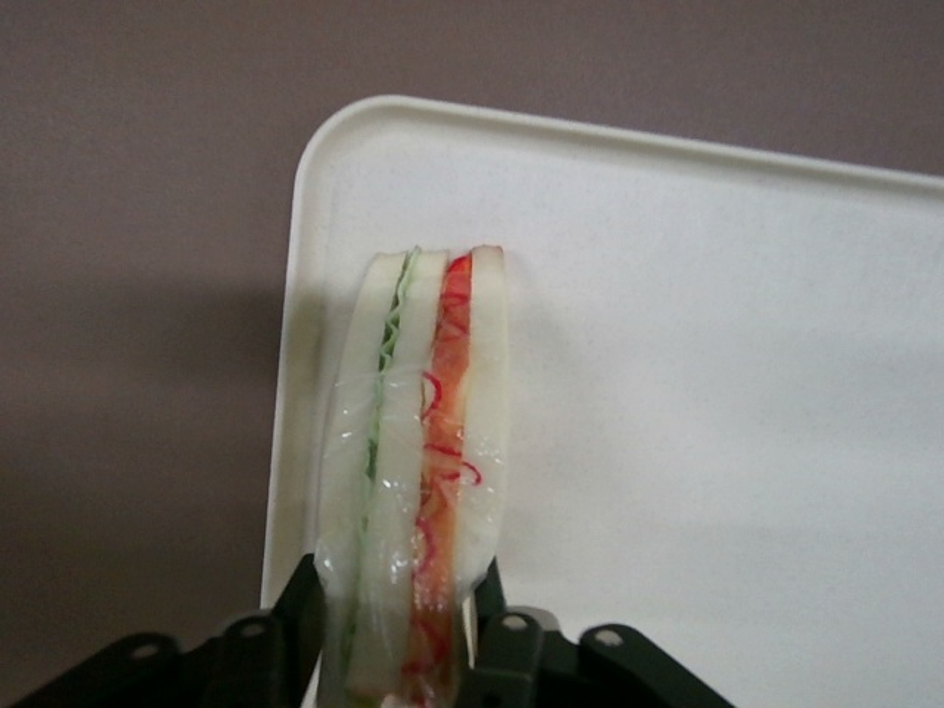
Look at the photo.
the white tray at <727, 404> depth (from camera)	22.0 cm
